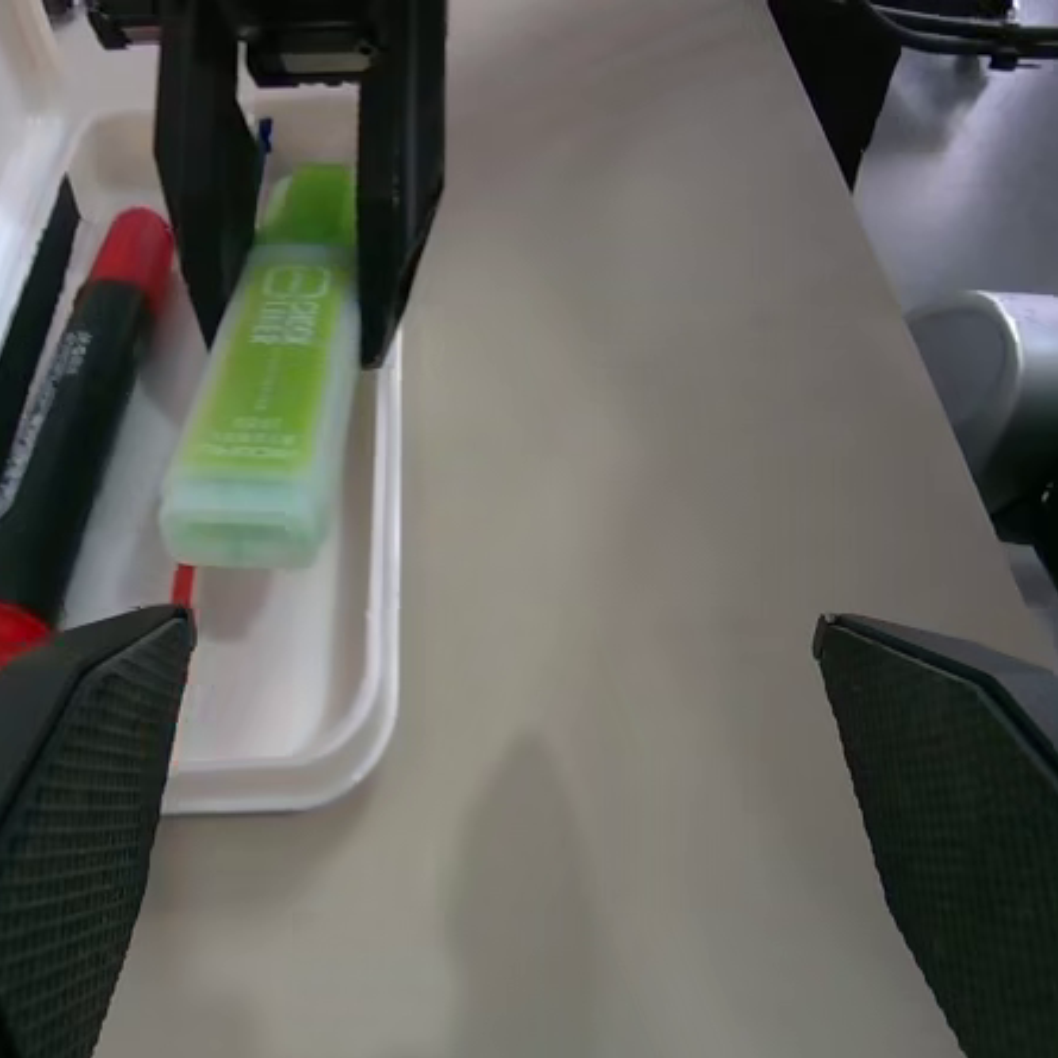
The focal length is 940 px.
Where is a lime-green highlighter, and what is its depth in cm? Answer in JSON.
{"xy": [250, 486], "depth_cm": 15.4}
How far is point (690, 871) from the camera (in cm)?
13.7
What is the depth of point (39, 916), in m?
0.065
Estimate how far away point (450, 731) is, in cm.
15.5
